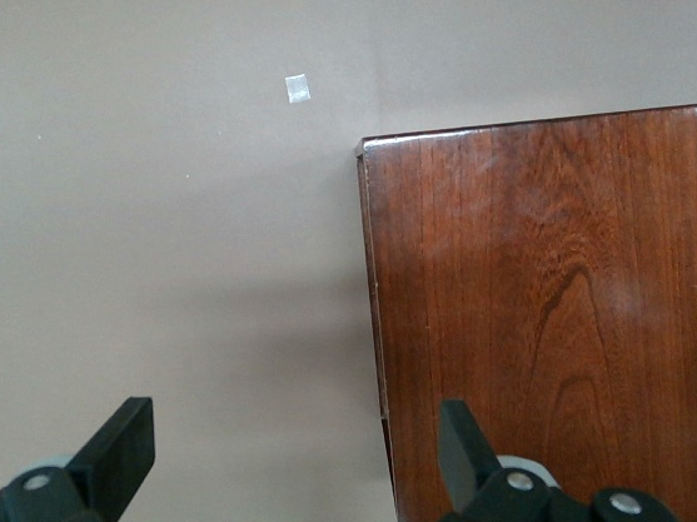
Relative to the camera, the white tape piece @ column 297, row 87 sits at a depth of 56.3 cm.
